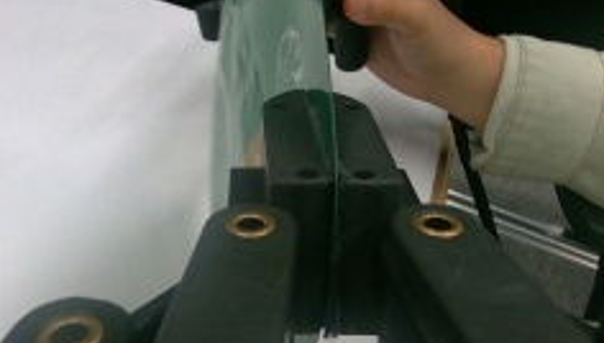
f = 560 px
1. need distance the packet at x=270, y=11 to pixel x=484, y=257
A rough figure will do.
10 cm
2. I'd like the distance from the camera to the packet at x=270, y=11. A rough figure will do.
15 cm
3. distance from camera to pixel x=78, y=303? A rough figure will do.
6 cm
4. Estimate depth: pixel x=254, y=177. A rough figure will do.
10 cm
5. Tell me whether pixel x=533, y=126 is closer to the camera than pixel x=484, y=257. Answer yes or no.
No
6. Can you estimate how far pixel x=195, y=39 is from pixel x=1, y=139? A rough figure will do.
20 cm
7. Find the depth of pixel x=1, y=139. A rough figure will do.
36 cm
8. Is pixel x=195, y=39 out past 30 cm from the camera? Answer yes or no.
Yes
